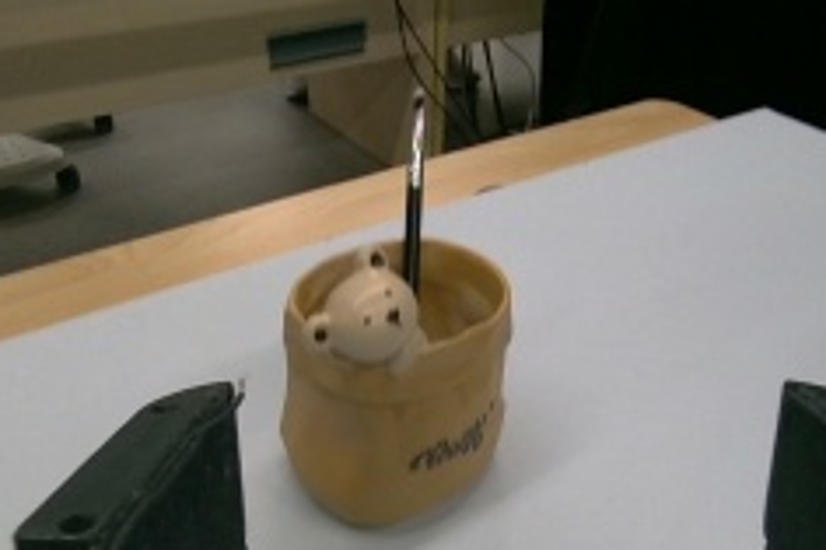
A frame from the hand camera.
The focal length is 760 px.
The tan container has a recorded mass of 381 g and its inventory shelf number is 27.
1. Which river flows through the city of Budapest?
The Danube
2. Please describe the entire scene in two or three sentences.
A tan, sack-shaped container decorated with a small bear figure stands on a white surface laid over a light wooden table, with a slender dark and silver object standing inside it. Two dark gripper jaws appear at the lower left and right edges of the view. In the background there are a grey floor, some cables and pieces of furniture, partly in shadow.
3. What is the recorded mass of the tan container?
The recorded mass of the tan container is 381 g.
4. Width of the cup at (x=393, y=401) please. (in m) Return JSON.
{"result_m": 0.074}
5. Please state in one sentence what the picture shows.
The picture shows a tan container with a bear figure on its rim, holding a slender object and standing on a white surface between two dark gripper jaws.
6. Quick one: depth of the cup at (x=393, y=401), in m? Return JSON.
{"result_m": 0.240}
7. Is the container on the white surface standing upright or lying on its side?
The container is standing upright.
